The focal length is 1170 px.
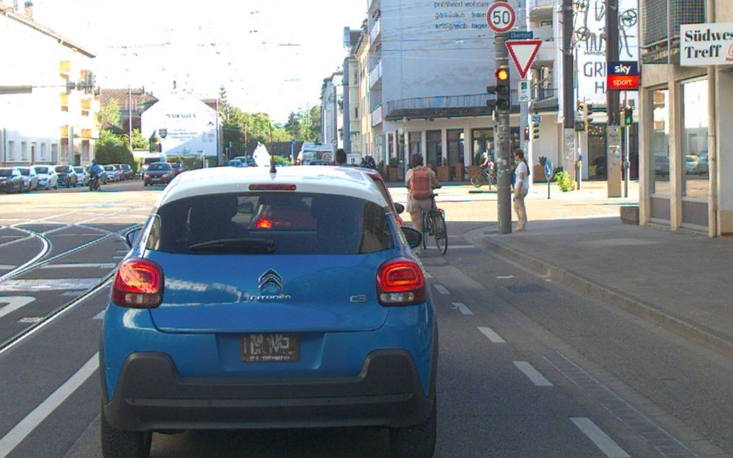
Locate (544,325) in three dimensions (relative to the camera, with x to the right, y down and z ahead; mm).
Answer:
(1725, 880, 11344)

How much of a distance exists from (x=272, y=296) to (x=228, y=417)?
57 centimetres

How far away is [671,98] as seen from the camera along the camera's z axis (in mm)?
21117

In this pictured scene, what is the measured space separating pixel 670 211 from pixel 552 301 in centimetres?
990

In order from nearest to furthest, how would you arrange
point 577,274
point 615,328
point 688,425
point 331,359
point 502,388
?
point 331,359 < point 688,425 < point 502,388 < point 615,328 < point 577,274

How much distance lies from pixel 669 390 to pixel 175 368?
3893mm

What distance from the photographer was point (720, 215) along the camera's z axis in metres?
18.8

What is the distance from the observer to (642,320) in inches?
440

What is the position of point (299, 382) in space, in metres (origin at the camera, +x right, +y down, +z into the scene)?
(-0.31, 0.68, 5.53)

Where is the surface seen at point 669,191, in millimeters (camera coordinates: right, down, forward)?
(5518, -646, 21154)

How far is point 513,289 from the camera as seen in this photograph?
14406 mm

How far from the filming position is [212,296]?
5.63 metres

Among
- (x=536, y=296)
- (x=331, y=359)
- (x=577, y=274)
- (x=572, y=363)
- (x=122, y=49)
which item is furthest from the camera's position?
(x=122, y=49)

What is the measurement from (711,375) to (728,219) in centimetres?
1096

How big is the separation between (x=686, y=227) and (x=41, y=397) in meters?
15.2

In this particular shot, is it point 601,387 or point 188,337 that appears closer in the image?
point 188,337

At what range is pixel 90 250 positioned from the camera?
19947 mm

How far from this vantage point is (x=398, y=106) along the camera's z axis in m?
73.8

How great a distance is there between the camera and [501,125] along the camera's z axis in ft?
225

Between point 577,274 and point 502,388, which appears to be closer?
point 502,388

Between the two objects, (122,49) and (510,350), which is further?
(122,49)

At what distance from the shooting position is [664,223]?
22.1 meters

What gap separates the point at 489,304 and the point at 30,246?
11177 mm
